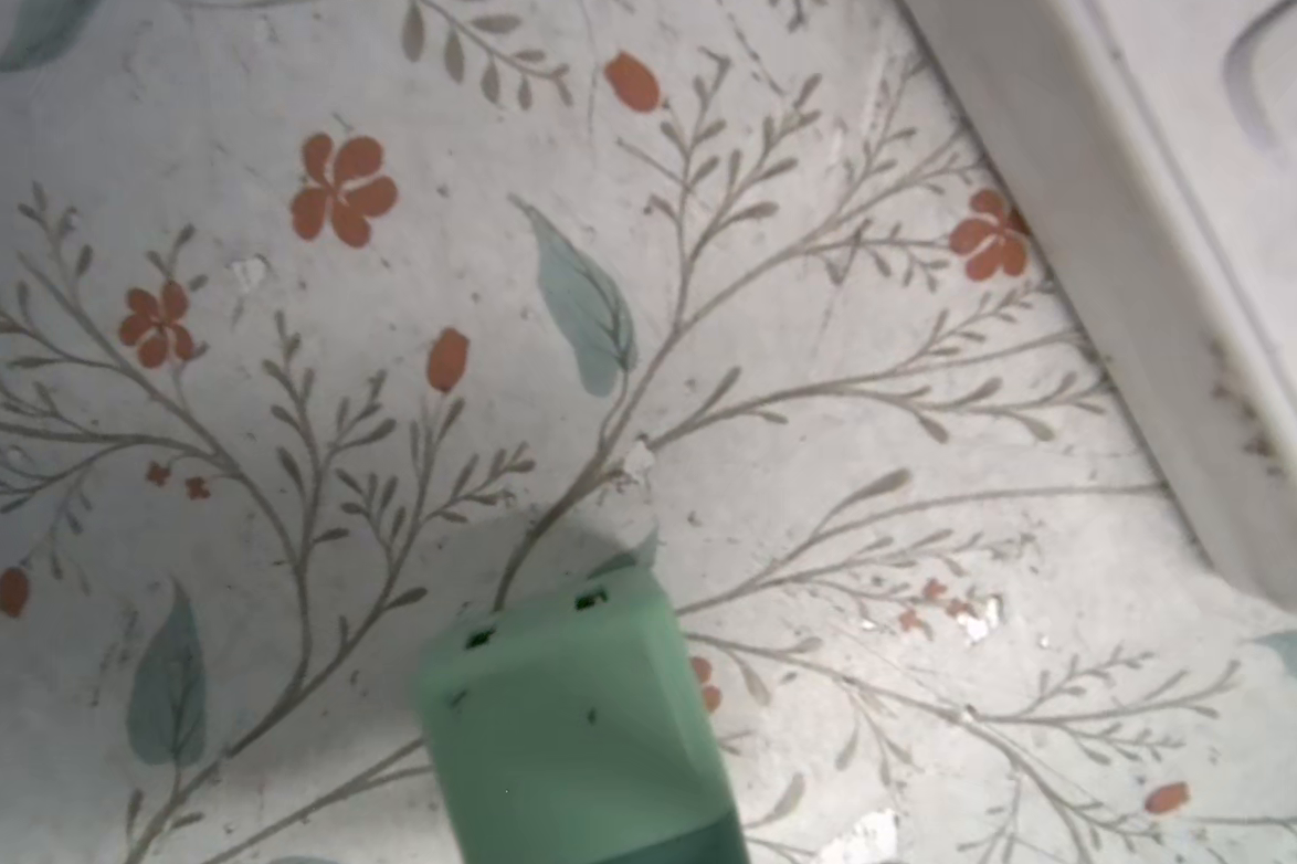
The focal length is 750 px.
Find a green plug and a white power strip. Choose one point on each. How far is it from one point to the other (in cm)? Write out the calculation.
Green plug: at (570, 737), depth ≈ 10.7 cm
White power strip: at (1173, 23), depth ≈ 8.7 cm
Offset across the image ≈ 10.9 cm
Depth offset = 10.7 - 8.7 = 2.0 cm
Straight-line distance = sqrt(offset across the image^2 + depth offset^2) = sqrt(10.9^2 + 2.0^2) = 11.1 cm
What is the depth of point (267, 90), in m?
0.12
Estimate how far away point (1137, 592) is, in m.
0.13
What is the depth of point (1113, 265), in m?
0.10
